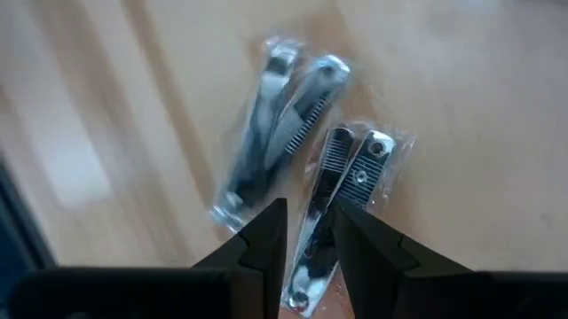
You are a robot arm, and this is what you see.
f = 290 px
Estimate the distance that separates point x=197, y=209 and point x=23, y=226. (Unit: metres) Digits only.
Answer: 0.093
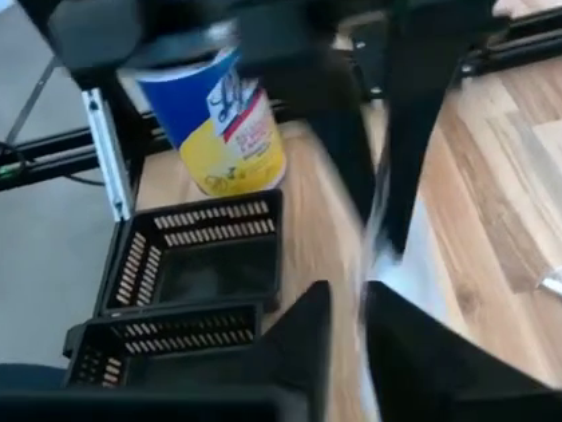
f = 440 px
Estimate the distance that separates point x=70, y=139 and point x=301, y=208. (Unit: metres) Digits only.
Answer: 0.371
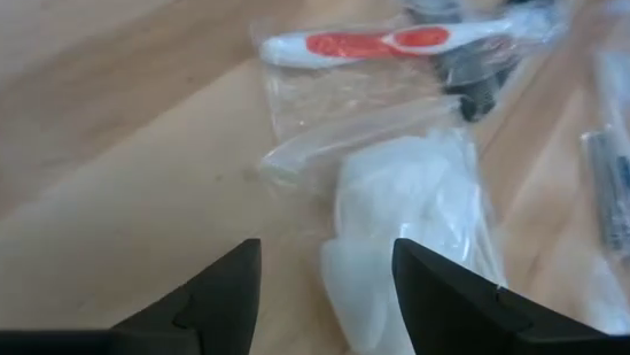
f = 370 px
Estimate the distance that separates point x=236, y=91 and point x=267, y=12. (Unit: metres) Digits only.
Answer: 0.034
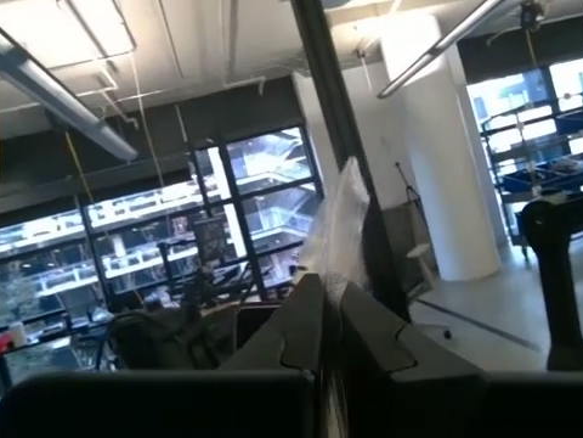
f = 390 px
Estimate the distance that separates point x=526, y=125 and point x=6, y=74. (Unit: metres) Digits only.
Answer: 4.862
